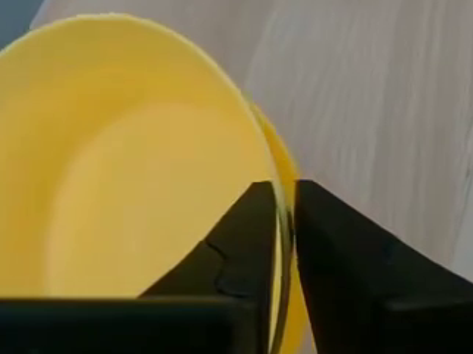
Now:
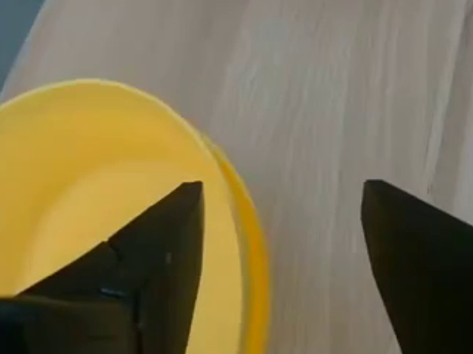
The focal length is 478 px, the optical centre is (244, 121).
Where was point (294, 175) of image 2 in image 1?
[329, 147]
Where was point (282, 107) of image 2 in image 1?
[319, 77]
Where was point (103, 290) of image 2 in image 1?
on the gripper
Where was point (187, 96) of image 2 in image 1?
[218, 59]
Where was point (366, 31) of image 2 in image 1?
[411, 3]
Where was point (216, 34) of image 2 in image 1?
out of view
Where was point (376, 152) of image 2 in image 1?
[416, 128]
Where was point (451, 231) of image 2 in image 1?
on the gripper
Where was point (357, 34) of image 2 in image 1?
[401, 6]
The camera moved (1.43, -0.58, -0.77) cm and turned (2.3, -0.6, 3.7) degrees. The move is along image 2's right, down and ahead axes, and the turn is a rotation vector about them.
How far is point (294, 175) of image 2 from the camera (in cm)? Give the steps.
In image 1: (329, 147)
Lens distortion: small
Corrected for the turn = (329, 147) rotated by (-2.3, 0.6, -3.7) degrees = (337, 161)
Disparity in x = 337 - 294 = 43 px
Pixels from centre = 337 - 244 = 93 px
Depth = (focal length · move right - pixels from centre · move ahead) / disparity = (478 · 1.43 - 93 · (-0.77)) / 43 = (683.54 - (-71.61)) / 43 = 755.15 / 43 = 17.6 cm
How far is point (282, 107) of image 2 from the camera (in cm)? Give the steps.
In image 1: (319, 77)
Lens distortion: small
Corrected for the turn = (319, 77) rotated by (-2.3, 0.6, -3.7) degrees = (322, 91)
Disparity in x = 322 - 282 = 40 px
Pixels from centre = 322 - 244 = 78 px
Depth = (focal length · move right - pixels from centre · move ahead) / disparity = (478 · 1.43 - 78 · (-0.77)) / 40 = (683.54 - (-60.06)) / 40 = 743.6 / 40 = 18.6 cm
